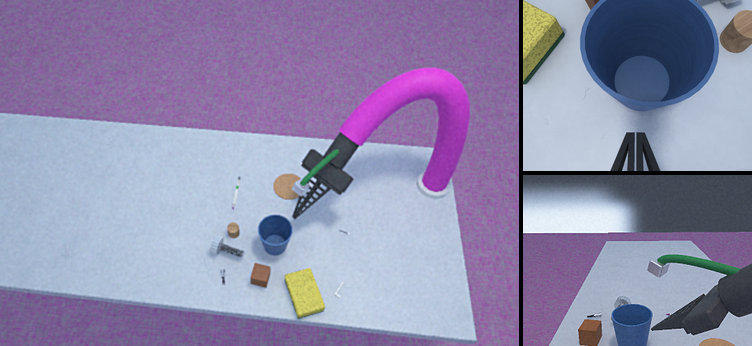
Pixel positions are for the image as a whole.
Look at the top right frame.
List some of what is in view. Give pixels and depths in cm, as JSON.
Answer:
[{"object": "cylinder", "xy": [739, 32], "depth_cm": 19.7}, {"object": "cup", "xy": [649, 50], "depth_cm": 20.5}]

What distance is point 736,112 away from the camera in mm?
206

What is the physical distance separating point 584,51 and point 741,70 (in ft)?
0.57

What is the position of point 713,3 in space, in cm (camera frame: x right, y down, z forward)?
(9.2, -10.0, 24.6)

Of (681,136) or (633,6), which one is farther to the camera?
(681,136)

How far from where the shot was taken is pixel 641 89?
0.20 meters

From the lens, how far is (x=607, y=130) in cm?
19.5

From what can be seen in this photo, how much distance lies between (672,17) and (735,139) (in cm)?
13.1

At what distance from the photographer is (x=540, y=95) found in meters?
0.20

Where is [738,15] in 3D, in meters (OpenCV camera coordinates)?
(0.101, -0.071, 0.203)

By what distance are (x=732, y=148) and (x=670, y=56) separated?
0.11 m

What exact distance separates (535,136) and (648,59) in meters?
0.13

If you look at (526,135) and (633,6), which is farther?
(526,135)

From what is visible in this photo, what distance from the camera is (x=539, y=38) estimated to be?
188mm

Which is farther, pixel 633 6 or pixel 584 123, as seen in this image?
pixel 584 123

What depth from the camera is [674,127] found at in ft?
0.65

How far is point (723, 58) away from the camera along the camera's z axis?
0.733ft

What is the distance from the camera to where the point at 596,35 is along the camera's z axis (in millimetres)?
146
